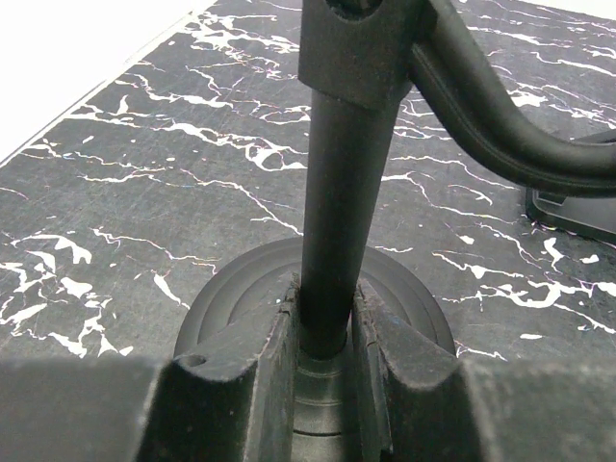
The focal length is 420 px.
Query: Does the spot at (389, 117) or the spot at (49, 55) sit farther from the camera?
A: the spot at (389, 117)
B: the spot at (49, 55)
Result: B
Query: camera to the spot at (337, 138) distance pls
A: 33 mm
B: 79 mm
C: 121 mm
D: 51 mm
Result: B
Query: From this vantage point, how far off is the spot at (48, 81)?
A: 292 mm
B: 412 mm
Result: A
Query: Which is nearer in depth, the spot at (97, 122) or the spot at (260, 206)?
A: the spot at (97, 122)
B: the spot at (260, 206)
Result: B
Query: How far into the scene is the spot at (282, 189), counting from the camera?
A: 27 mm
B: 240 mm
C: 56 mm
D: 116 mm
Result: B
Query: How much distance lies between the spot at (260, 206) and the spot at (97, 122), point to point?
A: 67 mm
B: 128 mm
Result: B
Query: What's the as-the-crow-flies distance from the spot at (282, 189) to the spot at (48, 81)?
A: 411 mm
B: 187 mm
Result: B
